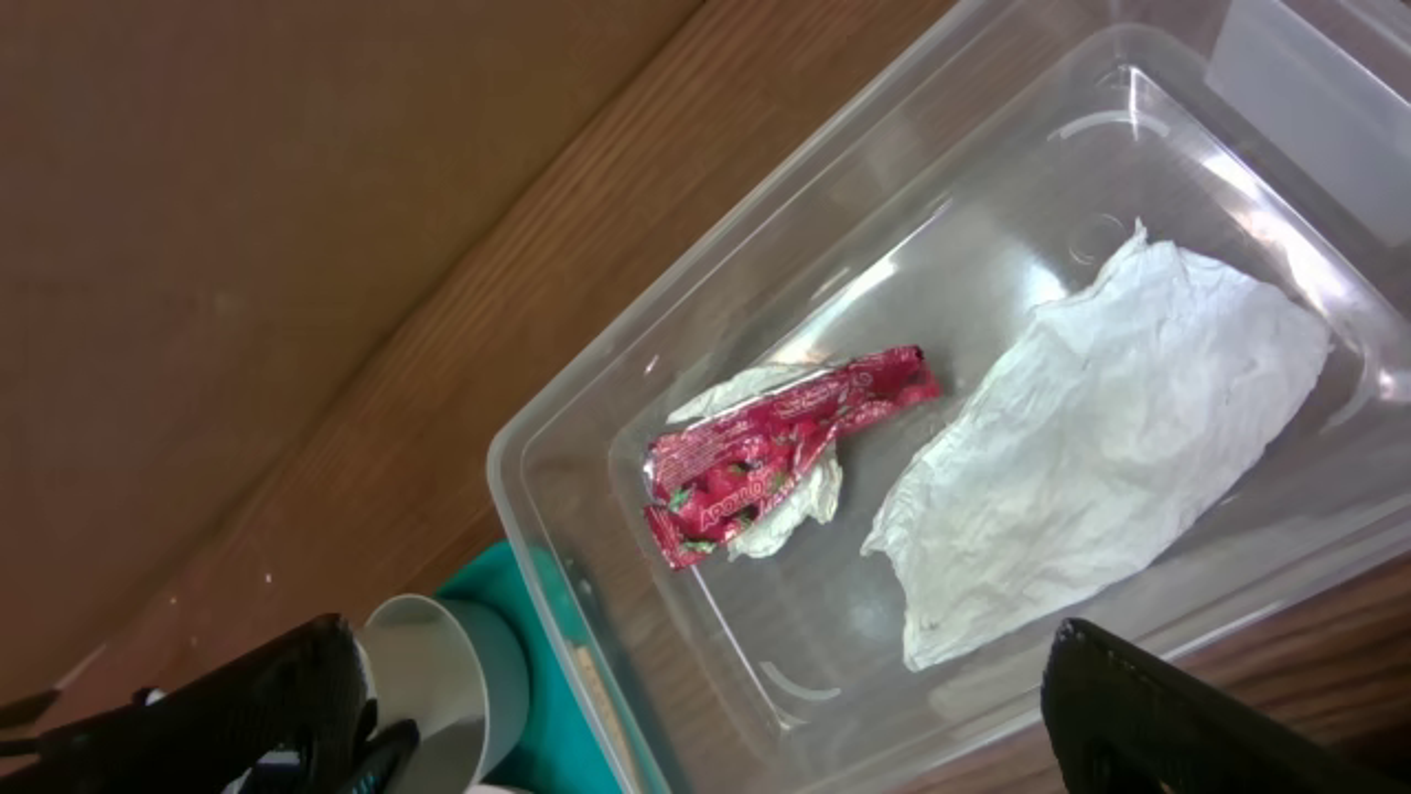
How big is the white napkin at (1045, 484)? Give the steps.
Physical span ≈ 17.9 cm
Opposite edges: (903, 627), (1251, 279)
Span in pixels = √((1251 - 903)² + (627 - 279)²) = 492 px
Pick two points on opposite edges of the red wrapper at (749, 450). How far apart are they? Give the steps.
Physical span ≈ 13.0 cm
Opposite edges: (649, 519), (900, 347)
Span in pixels = √((900 - 649)² + (519 - 347)²) = 304 px
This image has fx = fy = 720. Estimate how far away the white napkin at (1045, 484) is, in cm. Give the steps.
Depth = focal length × physical span / span in pixels = 720 × 17.9 / 492 = 26.2 cm
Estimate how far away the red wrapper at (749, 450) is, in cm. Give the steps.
Depth = focal length × physical span / span in pixels = 720 × 13.0 / 304 = 30.8 cm
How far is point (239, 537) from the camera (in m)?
0.616
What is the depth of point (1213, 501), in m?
0.247
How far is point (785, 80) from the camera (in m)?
0.367
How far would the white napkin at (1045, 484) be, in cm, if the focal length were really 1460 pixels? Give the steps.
Depth = focal length × physical span / span in pixels = 1460 × 17.9 / 492 = 53.1 cm
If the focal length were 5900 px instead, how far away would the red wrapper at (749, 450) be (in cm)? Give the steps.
Depth = focal length × physical span / span in pixels = 5900 × 13.0 / 304 = 252.3 cm
